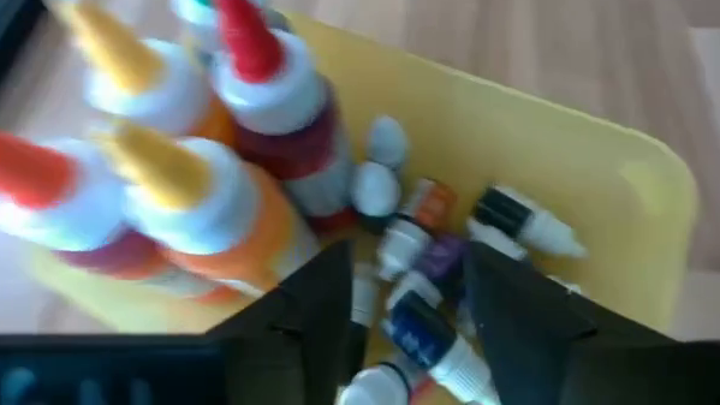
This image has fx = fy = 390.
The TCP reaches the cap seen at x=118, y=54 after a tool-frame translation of eighty-one millimetres left, fifty-five millimetres up and fourteen millimetres forward.
